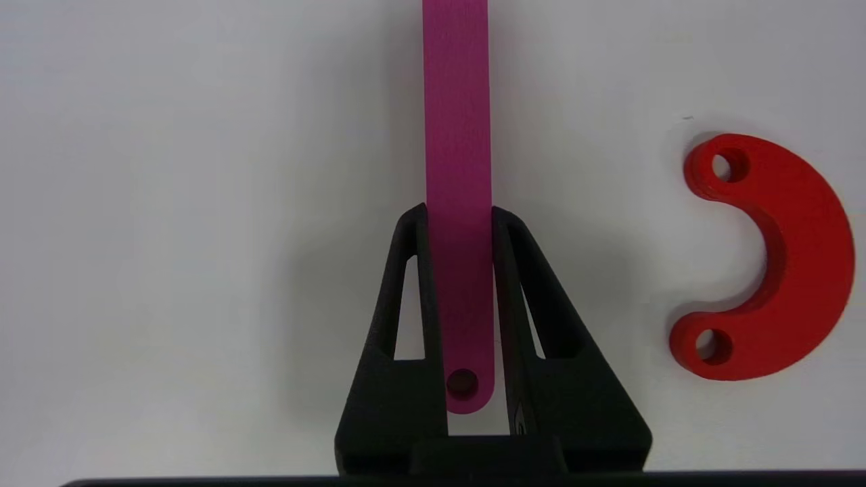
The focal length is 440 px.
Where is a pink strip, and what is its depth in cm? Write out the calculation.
Position in the image: (457, 122)
Edges: (426, 207), (491, 206)
Size in pixels = √((491 - 426)² + (207 - 206)²) = 65 px
True size ≈ 1.7 cm
Distance from the camera = focal length × true size / size in pixels = 440 × 1.7 / 65 = 11.5 cm
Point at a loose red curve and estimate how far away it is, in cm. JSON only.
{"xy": [779, 260], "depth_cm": 12.3}
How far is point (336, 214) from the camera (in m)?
0.134
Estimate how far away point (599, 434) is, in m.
0.066
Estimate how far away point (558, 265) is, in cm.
12.9
